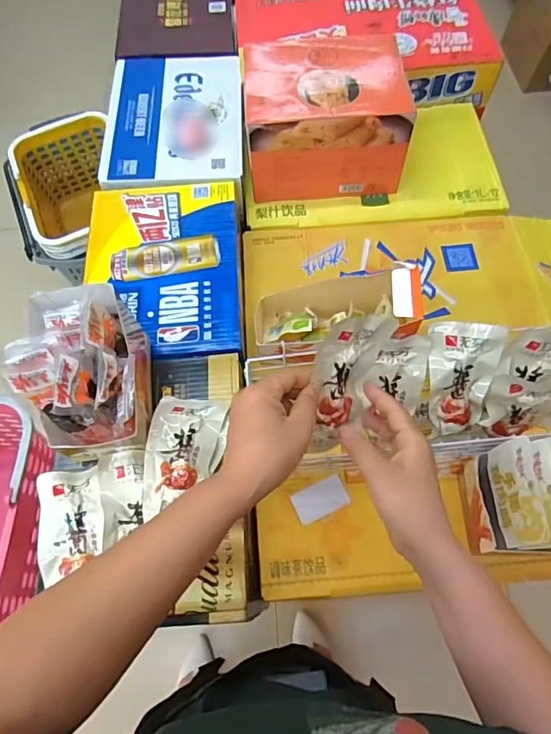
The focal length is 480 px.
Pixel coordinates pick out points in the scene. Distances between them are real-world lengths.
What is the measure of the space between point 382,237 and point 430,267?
0.083m

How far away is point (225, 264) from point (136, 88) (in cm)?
38.3

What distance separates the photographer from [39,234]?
4.041ft

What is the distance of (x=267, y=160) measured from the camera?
655 mm

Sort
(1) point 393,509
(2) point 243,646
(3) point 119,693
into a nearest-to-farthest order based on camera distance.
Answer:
(1) point 393,509 → (3) point 119,693 → (2) point 243,646

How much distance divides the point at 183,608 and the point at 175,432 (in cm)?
16.3

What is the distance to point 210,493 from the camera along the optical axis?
1.157 feet

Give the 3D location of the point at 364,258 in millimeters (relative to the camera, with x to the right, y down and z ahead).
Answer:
(129, -157, 685)

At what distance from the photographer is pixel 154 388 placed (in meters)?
0.546

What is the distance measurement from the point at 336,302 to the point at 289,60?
0.354 meters

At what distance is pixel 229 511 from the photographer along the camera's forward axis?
13.78 inches

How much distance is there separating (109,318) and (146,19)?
0.689m

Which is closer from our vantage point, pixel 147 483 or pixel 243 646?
pixel 147 483

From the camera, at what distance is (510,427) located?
492 mm

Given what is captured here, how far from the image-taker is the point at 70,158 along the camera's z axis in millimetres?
1477

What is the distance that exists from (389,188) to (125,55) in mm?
509

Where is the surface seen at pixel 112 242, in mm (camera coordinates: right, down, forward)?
(-219, -168, 640)

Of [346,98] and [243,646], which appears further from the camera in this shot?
[243,646]

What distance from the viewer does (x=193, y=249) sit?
632 mm

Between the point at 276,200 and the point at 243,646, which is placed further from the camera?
the point at 243,646

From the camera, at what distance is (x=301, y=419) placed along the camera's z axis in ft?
1.277

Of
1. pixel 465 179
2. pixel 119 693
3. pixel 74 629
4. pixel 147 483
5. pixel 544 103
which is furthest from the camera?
pixel 544 103

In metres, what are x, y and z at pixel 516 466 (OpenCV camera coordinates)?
(0.211, 0.087, 0.423)
